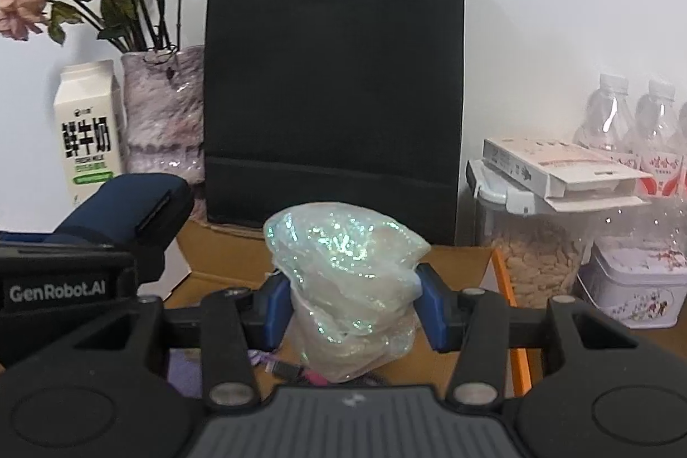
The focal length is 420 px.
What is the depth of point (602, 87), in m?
0.368
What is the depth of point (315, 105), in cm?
36.1
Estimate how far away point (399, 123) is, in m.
0.338
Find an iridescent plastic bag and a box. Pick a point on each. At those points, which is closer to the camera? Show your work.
Iridescent plastic bag: at (349, 262), depth ≈ 12.0 cm
Box: at (571, 176), depth ≈ 27.9 cm
Comparison: 12.0 < 27.9
Answer: iridescent plastic bag
